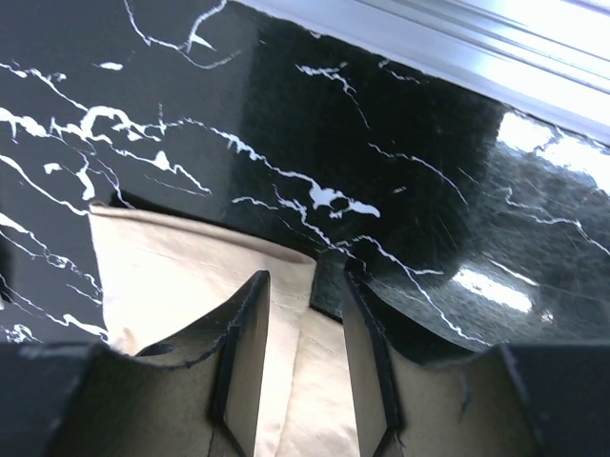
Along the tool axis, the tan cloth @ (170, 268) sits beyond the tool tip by 2.0 cm.
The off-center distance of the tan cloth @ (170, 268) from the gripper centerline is 6.4 cm left.
